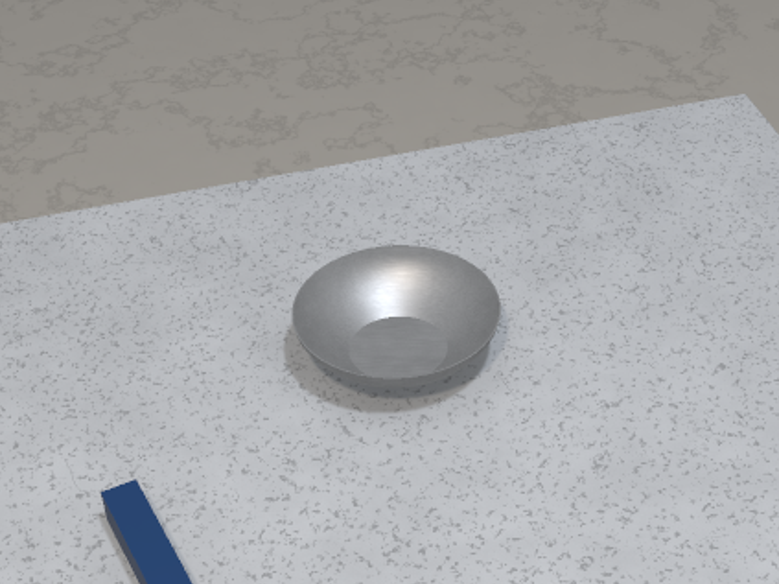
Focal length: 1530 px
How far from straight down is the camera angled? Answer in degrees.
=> 51
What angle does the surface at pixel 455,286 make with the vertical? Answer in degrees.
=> 45
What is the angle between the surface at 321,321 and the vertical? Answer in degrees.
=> 50
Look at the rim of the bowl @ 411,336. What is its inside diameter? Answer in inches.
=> 5.4
